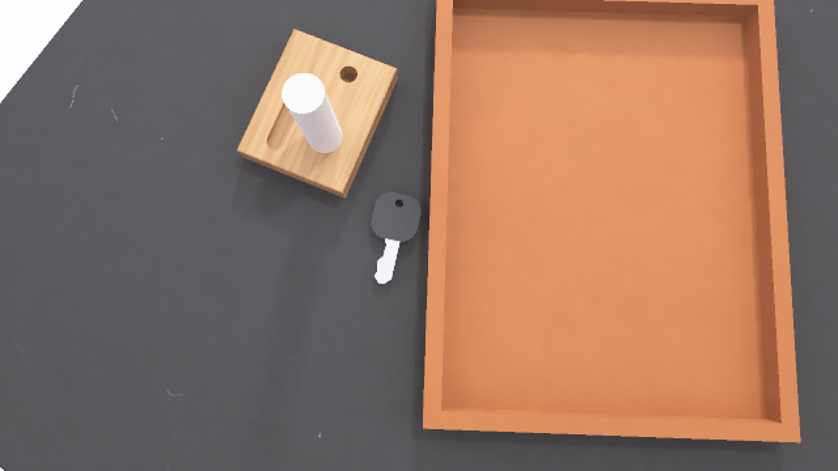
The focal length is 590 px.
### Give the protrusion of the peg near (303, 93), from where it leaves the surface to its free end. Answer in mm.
53

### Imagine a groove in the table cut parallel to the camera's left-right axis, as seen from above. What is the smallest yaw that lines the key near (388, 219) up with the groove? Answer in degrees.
78

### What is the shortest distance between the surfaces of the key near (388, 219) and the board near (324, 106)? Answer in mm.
15

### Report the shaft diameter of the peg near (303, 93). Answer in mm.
17

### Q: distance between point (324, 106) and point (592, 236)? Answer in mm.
141

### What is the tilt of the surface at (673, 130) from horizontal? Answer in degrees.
0

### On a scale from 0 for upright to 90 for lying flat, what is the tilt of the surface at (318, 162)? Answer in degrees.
90

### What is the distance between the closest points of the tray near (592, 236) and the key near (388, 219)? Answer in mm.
4

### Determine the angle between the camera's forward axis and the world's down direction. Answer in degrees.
9

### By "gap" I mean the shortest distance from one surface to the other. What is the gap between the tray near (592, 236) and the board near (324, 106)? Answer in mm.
18

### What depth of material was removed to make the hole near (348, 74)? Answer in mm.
9

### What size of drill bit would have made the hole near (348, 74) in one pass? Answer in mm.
9

